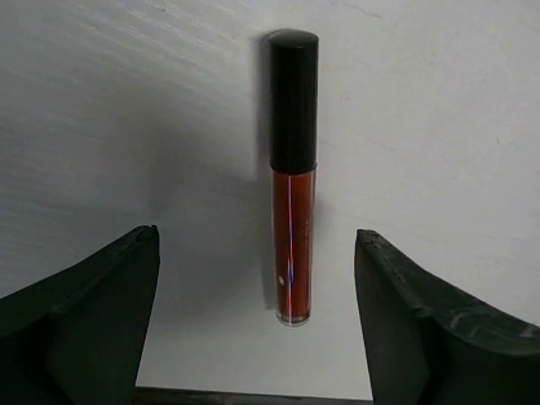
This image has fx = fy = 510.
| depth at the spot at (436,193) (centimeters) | 18.6 |
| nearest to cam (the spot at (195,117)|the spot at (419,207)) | spot at (195,117) |
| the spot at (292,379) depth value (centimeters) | 22.0 |
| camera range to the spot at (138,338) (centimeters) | 13.1 |
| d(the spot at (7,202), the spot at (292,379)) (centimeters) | 13.9 |
